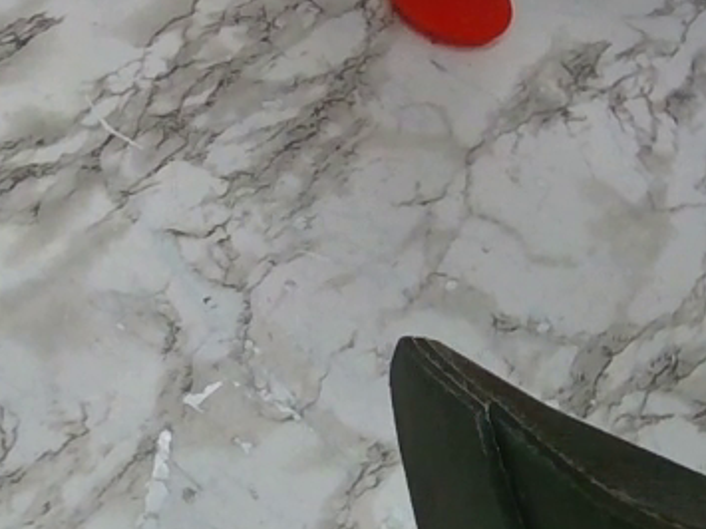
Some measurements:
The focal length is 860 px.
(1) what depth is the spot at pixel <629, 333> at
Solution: 43.0 centimeters
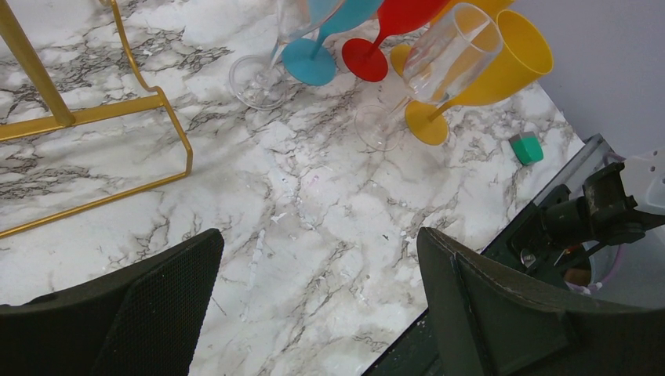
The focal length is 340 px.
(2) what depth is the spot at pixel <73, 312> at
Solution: 6.4 centimeters
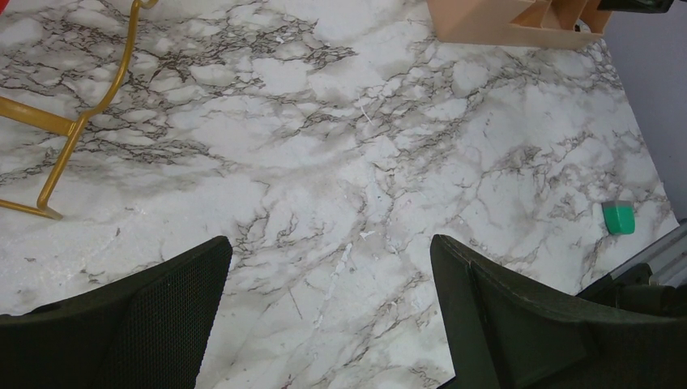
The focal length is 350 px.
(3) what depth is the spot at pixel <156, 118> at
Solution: 30.4 centimeters
